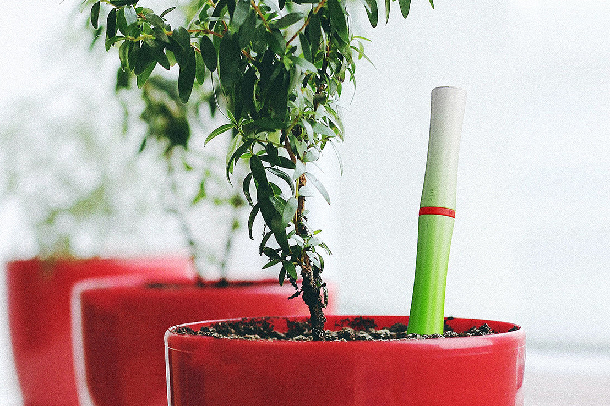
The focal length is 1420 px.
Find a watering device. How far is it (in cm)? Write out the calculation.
Location: (437, 209)
Edge pixels: (423, 334), (449, 87)
Span in the image = sqrt((449 - 423)^2 + (334 - 87)^2) = 248 px
Actual span: about 10.8 cm
Distance from the camera = focal length * actual span / span in the image = 1420 * 10.8 / 248 = 61.8 cm
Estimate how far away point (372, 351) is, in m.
0.574
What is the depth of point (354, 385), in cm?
57.7
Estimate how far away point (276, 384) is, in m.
0.582
